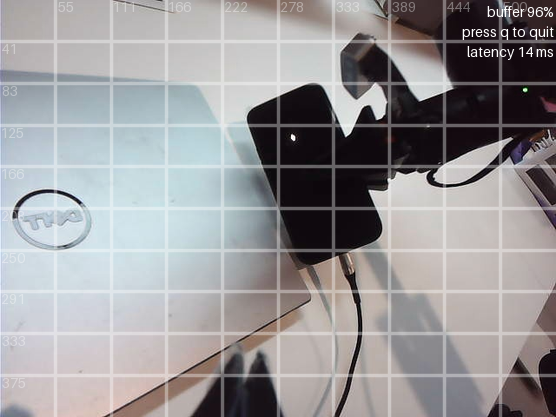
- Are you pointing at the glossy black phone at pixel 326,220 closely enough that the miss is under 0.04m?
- No
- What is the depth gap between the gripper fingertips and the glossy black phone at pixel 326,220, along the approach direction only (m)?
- Approximately 0.23m
